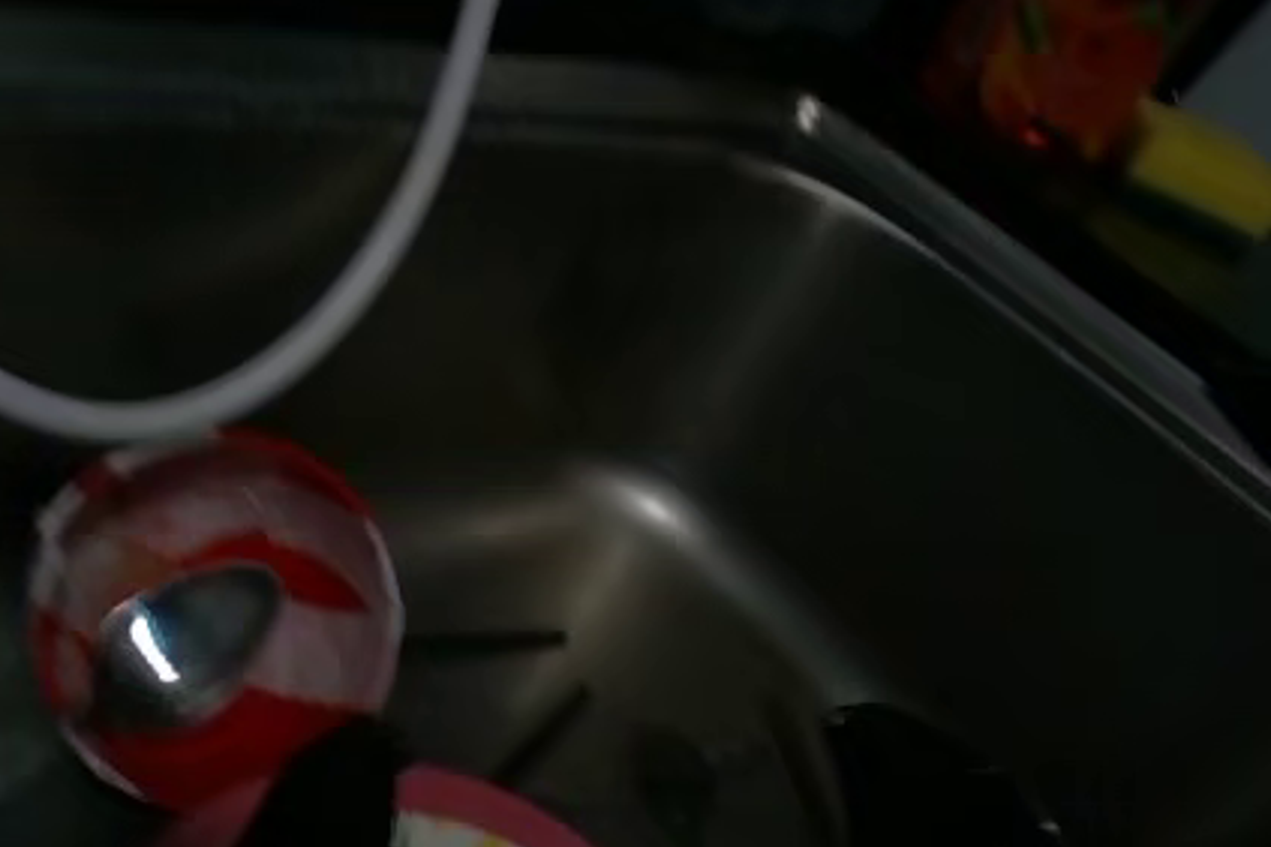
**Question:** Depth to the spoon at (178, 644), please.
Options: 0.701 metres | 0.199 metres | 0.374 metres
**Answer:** 0.374 metres

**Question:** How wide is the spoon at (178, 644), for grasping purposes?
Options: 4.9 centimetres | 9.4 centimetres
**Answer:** 4.9 centimetres

